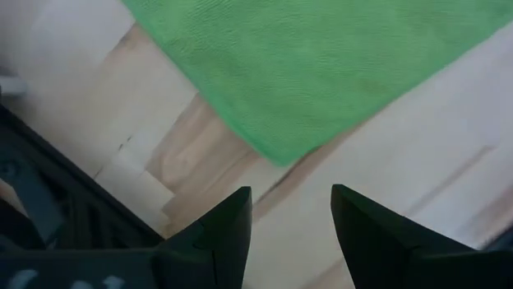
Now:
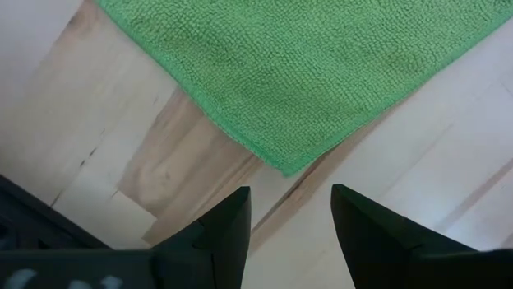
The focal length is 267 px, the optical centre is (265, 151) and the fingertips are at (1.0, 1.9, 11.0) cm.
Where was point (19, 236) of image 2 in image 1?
[74, 199]
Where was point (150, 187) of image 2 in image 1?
[170, 169]
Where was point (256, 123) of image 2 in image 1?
[257, 125]
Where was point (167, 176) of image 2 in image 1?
[184, 161]
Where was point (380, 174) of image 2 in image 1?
[358, 169]
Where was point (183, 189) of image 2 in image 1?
[197, 172]
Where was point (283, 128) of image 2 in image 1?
[278, 129]
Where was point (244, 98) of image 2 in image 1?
[249, 104]
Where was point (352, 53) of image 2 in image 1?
[334, 75]
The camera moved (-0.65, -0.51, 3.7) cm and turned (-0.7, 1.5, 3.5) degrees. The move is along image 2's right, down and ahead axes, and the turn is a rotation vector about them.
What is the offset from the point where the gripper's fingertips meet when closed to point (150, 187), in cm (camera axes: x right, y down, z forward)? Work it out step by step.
Same point in image 1: (170, 169)
Lens distortion: small
Without the rotation = (170, 169) rotated by (0.7, -1.5, -3.5) degrees = (163, 172)
Parallax in y = 172 − 187 = -15 px
Pixels from centre = 172 − 151 = 21 px
Depth = (focal length × move down − pixels from centre × move ahead) ÷ parallax = (267 × (-0.51) − 21 × 3.7) ÷ (-15) = (-136.17 − 77.7) ÷ (-15) = -213.87 ÷ (-15) = 14.3 cm
Right of the camera = (x − centre x) × depth ÷ focal length = (150 − 265) × 14.3 ÷ 267 = -6.2 cm
Down from the camera = (y − centre y) × depth ÷ focal length = (187 − 151) × 14.3 ÷ 267 = 1.9 cm
Offset = (right, down, depth) − fingertips = (-6.2, 1.9, 14.3) − (1.0, 1.9, 11.0) = (-7.2, 0.0, 3.3) cm
Between the fingers? no
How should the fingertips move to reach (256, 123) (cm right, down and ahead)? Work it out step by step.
Same point in image 1: (257, 125)
Lens distortion: small
Without the rotation = (257, 125) rotated by (0.7, -1.5, -3.5) degrees = (248, 122)
Parallax in x = 248 − 256 = -8 px, too small to triangulate
Depth ≈ 13.4 cm
Right of the camera = (x − centre x) × depth ÷ focal length = (256 − 265) × 13.4 ÷ 267 = -0.5 cm
Down from the camera = (y − centre y) × depth ÷ focal length = (123 − 151) × 13.4 ÷ 267 = -1.4 cm
Offset = (right, down, depth) − fingertips = (-0.5, -1.4, 13.4) − (1.0, 1.9, 11.0) = (-1.5, -3.3, 2.4) cm
Between the fingers? no
